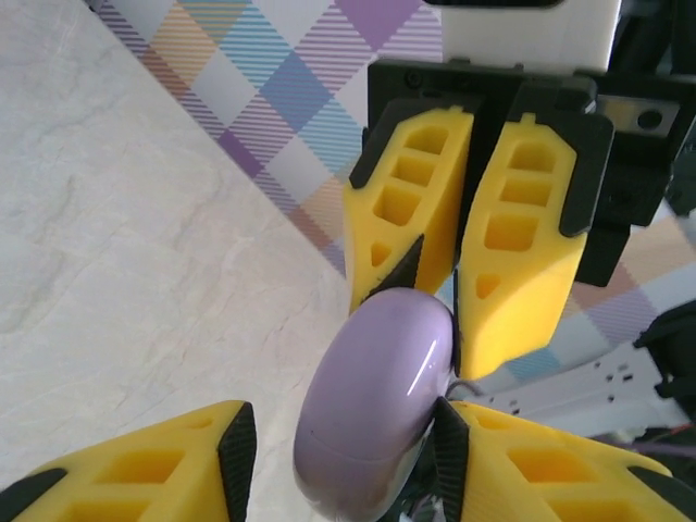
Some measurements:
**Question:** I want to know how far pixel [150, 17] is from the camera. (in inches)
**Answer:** 26.2 inches.

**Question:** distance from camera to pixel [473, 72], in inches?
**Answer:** 5.1 inches.

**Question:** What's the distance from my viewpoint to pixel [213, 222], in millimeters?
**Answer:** 566 millimeters.

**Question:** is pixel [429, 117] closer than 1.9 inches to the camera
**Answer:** No.

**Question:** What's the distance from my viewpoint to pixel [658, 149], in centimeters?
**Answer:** 12.9 centimeters.

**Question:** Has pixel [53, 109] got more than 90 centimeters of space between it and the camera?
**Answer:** No.

